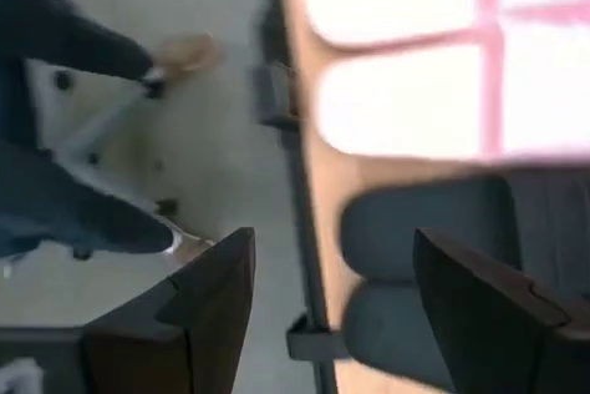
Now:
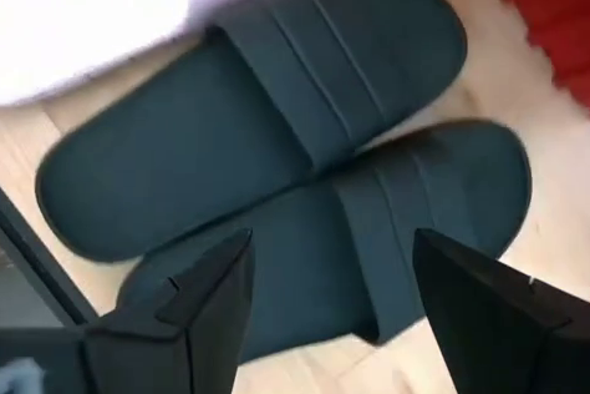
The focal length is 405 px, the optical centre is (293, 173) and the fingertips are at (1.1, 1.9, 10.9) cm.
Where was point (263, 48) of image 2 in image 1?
[529, 202]
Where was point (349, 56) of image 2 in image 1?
[588, 230]
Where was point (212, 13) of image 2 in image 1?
[503, 164]
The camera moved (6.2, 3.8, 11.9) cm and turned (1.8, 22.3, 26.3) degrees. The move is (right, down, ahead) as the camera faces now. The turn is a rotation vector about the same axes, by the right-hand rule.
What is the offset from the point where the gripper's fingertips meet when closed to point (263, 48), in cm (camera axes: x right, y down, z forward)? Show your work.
In image 1: (529, 202)
Lens distortion: small
Corrected for the turn = (529, 202) rotated by (-1.8, -22.3, -26.3) degrees = (347, 149)
Shift in y = 149 - 48 = 101 px
Pixels from centre = 149 - 173 = -24 px
Depth = (focal length · move down - pixels from centre · move ahead) / shift = (405 · 3.8 - (-24) · 11.9) / 101 = (1539 - (-285.6)) / 101 = 1824.6 / 101 = 18.1 cm
Right of the camera = (x - centre x) · depth / focal length = (263 - 293) · 18.1 / 405 = -1.3 cm
Down from the camera = (y - centre y) · depth / focal length = (48 - 173) · 18.1 / 405 = -5.6 cm
From the fingertips = (right, down, depth) - fingertips = (-1.3, -5.6, 18.1) - (1.1, 1.9, 10.9) = (-2.4, -7.5, 7.2) cm
Between the fingers? no
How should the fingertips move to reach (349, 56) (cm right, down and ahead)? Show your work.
In image 1: (588, 230)
Lens distortion: small
Corrected for the turn = (588, 230) rotated by (-1.8, -22.3, -26.3) degrees = (395, 150)
Shift in y = 150 - 56 = 94 px
Pixels from centre = 150 - 173 = -23 px
Depth = (focal length · move down - pixels from centre · move ahead) / shift = (405 · 3.8 - (-23) · 11.9) / 94 = (1539 - (-273.7)) / 94 = 1812.7 / 94 = 19.3 cm
Right of the camera = (x - centre x) · depth / focal length = (349 - 293) · 19.3 / 405 = 2.7 cm
Down from the camera = (y - centre y) · depth / focal length = (56 - 173) · 19.3 / 405 = -5.6 cm
From the fingertips = (right, down, depth) - fingertips = (2.7, -5.6, 19.3) - (1.1, 1.9, 10.9) = (1.6, -7.5, 8.4) cm
Between the fingers? no
